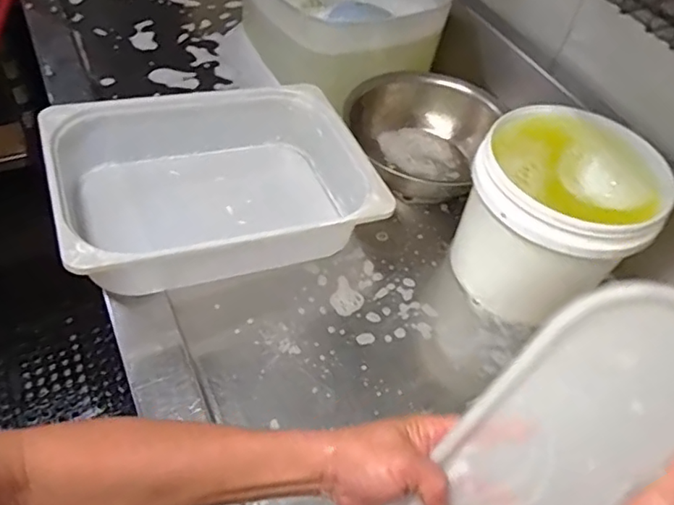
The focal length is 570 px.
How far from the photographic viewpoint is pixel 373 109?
3.101ft

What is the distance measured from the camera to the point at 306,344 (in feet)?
2.307

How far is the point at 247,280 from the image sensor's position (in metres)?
0.743

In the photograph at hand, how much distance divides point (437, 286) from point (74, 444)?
521 mm

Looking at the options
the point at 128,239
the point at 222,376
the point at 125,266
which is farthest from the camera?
the point at 128,239

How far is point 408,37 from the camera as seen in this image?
35.31 inches

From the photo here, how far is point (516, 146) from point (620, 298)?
34.3cm

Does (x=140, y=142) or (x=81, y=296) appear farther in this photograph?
(x=81, y=296)

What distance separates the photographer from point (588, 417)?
1.414 ft

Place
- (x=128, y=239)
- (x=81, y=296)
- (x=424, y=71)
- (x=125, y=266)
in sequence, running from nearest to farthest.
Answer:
1. (x=125, y=266)
2. (x=128, y=239)
3. (x=424, y=71)
4. (x=81, y=296)

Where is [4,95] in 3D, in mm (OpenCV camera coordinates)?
(-765, -363, 1258)

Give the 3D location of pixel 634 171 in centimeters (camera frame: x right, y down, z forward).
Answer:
(35.1, -9.6, 69.3)

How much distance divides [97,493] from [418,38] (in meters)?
0.783

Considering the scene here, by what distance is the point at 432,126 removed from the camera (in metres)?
0.965

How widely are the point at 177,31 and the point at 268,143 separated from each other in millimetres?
380

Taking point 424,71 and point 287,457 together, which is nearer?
point 287,457

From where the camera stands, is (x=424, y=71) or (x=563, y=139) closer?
(x=563, y=139)

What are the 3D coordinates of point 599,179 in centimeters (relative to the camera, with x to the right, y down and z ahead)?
(31.7, -8.9, 70.6)

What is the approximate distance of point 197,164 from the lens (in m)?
0.851

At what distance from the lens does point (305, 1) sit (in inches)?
38.14

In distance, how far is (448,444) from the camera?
1.431 feet

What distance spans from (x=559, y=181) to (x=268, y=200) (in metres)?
0.392

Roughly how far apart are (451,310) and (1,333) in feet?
4.025
